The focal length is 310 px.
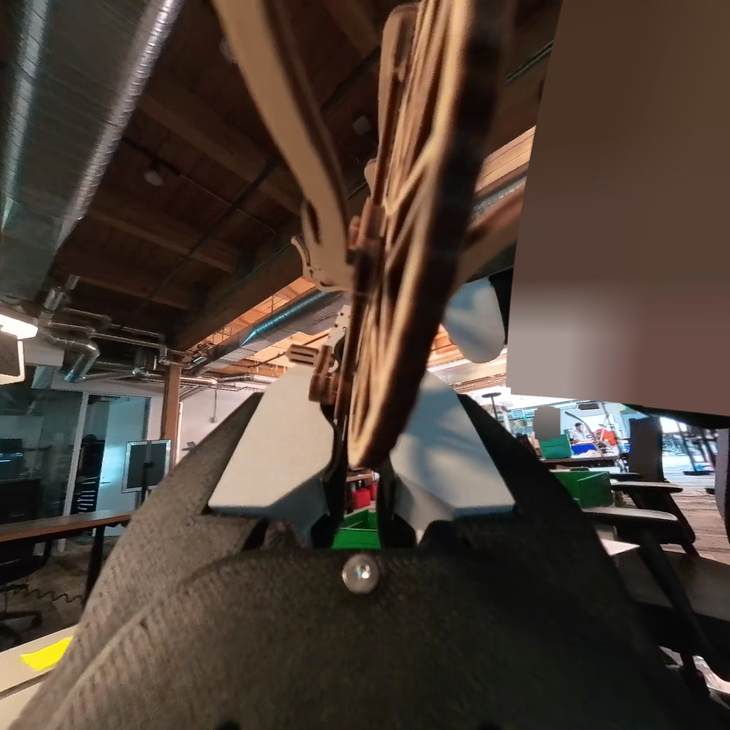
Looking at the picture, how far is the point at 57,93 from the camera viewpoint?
1582 millimetres

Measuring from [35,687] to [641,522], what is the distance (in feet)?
3.752

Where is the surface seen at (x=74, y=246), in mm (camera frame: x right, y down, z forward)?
(-3225, -1314, 3398)

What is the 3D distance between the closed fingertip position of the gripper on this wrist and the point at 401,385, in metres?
0.111

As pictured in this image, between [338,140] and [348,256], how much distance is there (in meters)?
3.130

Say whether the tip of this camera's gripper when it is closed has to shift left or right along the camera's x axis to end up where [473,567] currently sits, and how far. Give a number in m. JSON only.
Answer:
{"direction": "right", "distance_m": 0.018}

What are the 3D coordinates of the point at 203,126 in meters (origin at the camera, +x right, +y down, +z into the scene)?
(-1.143, -1.688, 2.164)

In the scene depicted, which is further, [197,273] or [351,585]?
[197,273]

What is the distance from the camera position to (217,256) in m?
3.447

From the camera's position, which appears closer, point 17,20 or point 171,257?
point 17,20

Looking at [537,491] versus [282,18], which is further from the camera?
[537,491]

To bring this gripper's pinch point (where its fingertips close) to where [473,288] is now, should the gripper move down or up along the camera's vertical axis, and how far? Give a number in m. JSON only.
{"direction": "up", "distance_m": 0.026}

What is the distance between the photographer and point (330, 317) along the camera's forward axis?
380.0 cm

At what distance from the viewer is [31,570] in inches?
81.05

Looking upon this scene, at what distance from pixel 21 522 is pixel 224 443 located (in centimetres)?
321.8

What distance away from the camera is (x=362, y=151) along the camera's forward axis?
267.9 cm

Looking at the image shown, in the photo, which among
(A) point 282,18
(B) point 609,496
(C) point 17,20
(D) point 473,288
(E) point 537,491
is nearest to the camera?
(A) point 282,18

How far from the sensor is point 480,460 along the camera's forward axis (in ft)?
0.243

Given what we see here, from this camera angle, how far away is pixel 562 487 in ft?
0.223

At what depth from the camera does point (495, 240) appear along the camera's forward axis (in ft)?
0.203

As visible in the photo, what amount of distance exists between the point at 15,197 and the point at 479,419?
11.072 ft

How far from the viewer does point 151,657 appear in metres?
0.041

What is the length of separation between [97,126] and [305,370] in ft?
8.598

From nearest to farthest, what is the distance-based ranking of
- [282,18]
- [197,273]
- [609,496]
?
1. [282,18]
2. [609,496]
3. [197,273]

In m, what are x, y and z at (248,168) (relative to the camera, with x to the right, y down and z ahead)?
(-0.919, -1.555, 2.424)

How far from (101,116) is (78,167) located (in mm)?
461

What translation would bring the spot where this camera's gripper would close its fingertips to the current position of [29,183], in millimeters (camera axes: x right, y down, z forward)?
(-2216, -1186, 1870)
